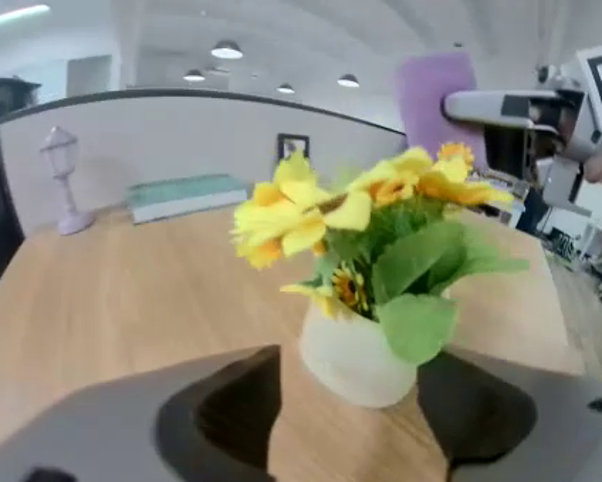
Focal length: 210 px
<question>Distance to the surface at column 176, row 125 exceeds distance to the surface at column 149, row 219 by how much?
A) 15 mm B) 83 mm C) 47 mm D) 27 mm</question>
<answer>B</answer>
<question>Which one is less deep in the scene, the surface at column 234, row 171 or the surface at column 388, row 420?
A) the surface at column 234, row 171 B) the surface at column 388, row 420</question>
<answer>B</answer>
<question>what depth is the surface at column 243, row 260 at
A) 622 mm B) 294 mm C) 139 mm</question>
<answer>B</answer>
